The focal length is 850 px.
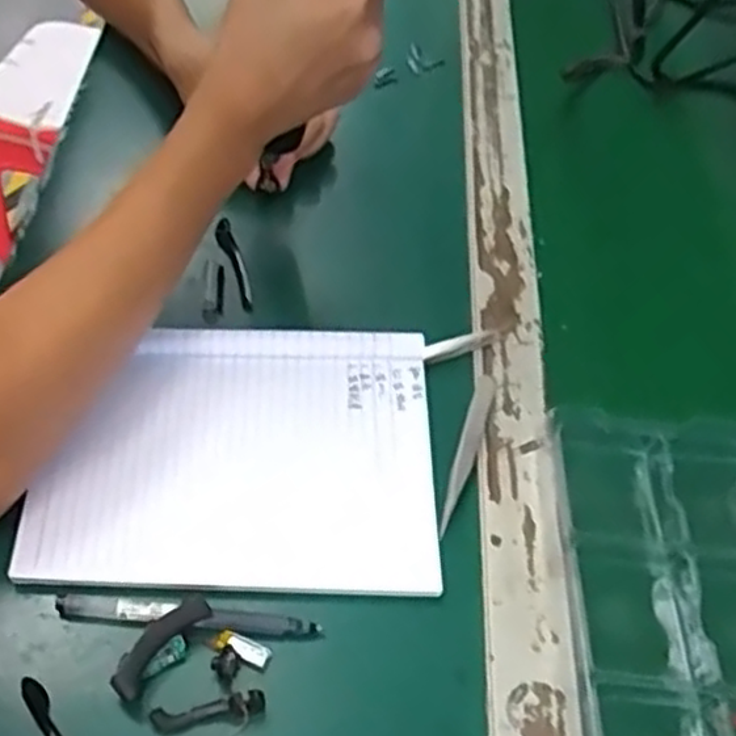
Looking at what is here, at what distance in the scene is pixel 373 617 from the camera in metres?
0.398

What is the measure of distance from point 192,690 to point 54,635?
0.236 feet

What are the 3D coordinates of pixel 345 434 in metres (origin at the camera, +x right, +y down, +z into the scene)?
(-0.013, 0.037, 0.464)

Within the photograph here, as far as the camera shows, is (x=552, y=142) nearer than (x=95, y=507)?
No

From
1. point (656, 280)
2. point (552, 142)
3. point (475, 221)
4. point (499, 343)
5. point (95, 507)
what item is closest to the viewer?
point (95, 507)

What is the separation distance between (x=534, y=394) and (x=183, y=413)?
0.664 feet

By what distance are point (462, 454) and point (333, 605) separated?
0.117 m

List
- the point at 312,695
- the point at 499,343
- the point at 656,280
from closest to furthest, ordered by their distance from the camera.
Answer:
the point at 312,695 → the point at 499,343 → the point at 656,280

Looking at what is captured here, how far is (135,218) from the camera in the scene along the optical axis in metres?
0.412

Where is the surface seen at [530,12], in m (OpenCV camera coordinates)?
(0.139, -0.311, 0.829)

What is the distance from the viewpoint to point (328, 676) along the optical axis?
37.7 cm

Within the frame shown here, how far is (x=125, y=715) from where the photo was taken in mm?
351

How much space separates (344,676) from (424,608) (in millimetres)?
53

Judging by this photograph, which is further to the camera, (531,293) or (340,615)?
(531,293)

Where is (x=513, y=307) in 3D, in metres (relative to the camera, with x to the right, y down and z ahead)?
(0.088, -0.035, 0.554)

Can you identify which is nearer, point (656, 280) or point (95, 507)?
point (95, 507)

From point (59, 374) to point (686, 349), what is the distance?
657 mm

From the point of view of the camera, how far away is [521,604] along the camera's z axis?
16.33 inches

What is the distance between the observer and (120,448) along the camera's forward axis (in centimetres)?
44.0

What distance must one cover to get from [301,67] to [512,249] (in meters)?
0.199

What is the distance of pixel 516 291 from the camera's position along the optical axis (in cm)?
56.1

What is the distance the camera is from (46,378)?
376mm

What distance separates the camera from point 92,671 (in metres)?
0.363
